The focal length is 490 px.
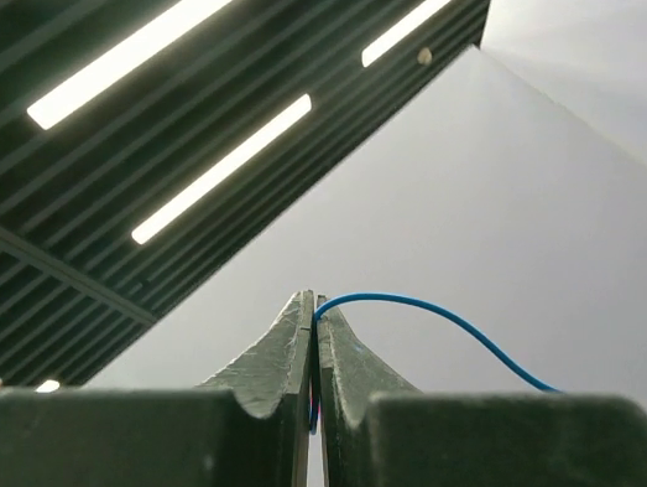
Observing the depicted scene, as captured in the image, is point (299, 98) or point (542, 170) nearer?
point (542, 170)

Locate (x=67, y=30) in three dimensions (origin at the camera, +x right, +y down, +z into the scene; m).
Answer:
(-0.794, -0.660, 1.486)

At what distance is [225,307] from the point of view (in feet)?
2.485

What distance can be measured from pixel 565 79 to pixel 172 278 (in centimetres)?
237.5

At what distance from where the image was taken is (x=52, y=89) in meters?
1.553

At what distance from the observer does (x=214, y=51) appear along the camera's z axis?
1.899 m

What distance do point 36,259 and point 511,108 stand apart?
1875 millimetres

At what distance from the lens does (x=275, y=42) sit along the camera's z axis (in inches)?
83.23

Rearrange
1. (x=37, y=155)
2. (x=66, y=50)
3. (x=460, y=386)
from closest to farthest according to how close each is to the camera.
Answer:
(x=460, y=386), (x=66, y=50), (x=37, y=155)

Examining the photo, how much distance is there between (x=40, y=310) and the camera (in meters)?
2.231

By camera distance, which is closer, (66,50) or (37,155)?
(66,50)

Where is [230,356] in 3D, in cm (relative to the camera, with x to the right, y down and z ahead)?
(-14.0, 16.9, 72.9)

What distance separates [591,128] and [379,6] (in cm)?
205.6

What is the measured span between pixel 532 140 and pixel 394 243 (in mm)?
294

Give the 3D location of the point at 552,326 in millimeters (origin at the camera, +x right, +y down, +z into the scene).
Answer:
(329, 119, 696)

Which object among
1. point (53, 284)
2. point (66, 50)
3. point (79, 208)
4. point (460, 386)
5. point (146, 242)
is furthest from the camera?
point (146, 242)

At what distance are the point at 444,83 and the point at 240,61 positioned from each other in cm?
140.7

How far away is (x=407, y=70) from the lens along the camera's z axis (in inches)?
124.96

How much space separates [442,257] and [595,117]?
0.346 m

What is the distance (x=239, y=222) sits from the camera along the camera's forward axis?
287.7 cm

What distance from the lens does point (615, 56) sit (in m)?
0.683

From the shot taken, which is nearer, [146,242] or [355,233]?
[355,233]

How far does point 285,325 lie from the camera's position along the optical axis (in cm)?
11.1
